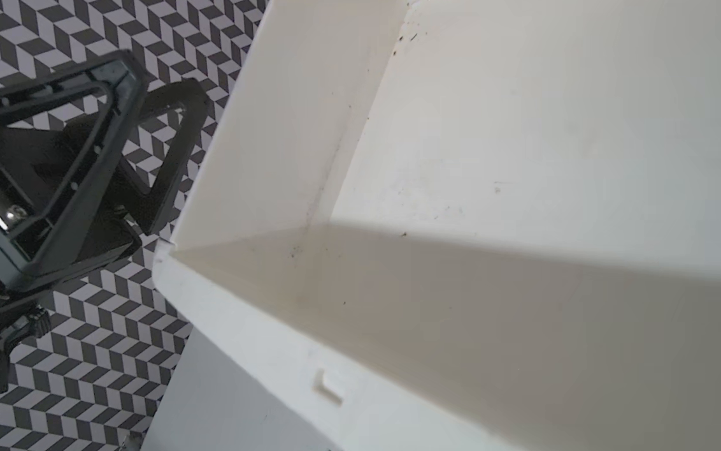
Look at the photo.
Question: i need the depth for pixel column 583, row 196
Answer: 126 millimetres

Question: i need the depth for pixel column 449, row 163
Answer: 162 millimetres

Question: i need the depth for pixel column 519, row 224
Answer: 135 millimetres

